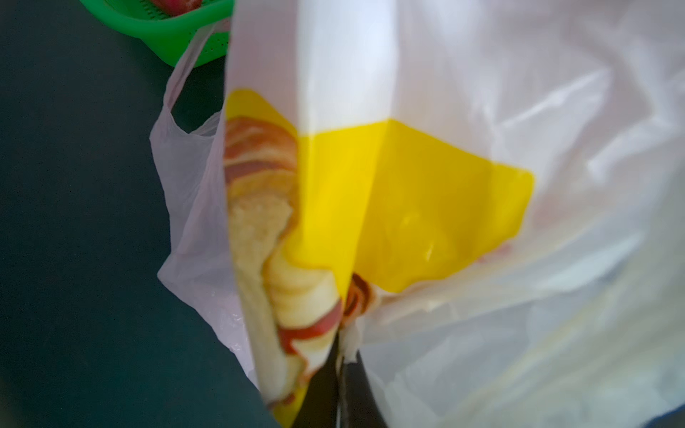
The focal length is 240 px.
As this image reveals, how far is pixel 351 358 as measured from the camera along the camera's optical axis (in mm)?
76

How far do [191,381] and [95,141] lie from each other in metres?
0.277

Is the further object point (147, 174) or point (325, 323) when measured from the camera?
point (147, 174)

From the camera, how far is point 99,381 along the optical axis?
23.9cm

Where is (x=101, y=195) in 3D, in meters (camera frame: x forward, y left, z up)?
(0.268, 0.268, 0.013)

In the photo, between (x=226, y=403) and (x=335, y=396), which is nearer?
(x=335, y=396)

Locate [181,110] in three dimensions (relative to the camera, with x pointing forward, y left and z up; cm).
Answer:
(30.4, 20.1, 11.6)

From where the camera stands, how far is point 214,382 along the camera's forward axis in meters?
0.259

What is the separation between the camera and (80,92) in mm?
284

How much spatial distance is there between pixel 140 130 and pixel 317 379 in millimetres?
350

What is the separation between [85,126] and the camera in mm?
278

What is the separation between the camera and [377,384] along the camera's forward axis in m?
0.238

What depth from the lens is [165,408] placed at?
246 mm

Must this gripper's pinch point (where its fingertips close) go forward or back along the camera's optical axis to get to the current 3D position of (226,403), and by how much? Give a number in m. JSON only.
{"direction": "forward", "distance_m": 0.163}

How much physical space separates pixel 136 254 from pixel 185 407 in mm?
161

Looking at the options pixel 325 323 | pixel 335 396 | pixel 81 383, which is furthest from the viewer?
pixel 81 383

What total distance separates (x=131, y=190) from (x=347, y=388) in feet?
1.074

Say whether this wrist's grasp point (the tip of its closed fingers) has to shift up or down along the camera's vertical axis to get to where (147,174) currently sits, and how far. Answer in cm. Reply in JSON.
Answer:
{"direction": "up", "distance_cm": 8.7}

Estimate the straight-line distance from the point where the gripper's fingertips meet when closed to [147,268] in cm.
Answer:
27.3

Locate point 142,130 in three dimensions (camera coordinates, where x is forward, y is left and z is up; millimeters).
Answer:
(291, 240, 89)

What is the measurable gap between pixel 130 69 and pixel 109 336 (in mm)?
294

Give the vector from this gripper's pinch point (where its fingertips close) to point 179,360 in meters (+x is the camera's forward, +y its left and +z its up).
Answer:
(0.161, 0.171, -0.102)

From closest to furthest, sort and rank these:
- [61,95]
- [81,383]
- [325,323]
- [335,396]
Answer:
[335,396], [325,323], [81,383], [61,95]

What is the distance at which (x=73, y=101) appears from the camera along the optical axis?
28.0 cm

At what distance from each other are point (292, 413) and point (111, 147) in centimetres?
32.9

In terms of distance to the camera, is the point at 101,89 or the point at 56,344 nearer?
the point at 56,344

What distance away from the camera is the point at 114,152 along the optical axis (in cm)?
27.9
